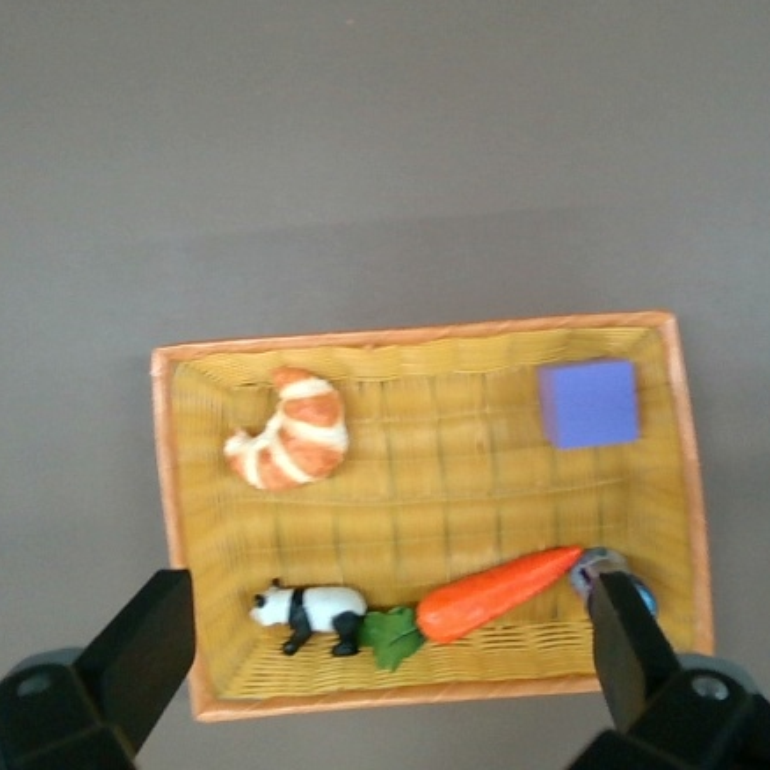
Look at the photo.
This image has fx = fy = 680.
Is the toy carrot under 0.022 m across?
No
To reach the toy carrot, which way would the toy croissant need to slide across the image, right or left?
Right
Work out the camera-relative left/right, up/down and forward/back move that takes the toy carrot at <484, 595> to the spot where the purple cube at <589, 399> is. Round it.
0.08 m to the right, 0.16 m up and 0.03 m back
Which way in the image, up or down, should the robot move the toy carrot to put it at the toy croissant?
Up
